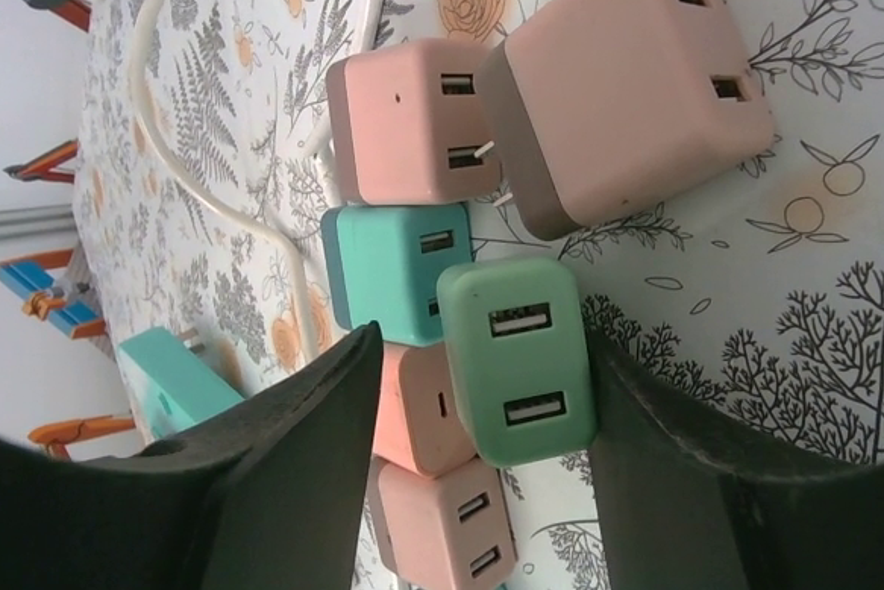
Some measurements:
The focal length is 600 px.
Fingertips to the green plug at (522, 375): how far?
~2.8 cm
